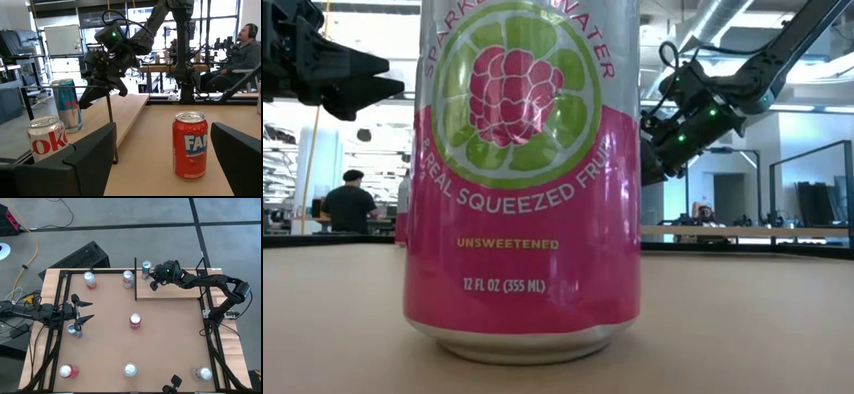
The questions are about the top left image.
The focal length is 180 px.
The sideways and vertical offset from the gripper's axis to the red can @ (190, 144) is 6.4 cm to the right and 12.4 cm down.
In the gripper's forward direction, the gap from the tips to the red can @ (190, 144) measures 16.7 cm.
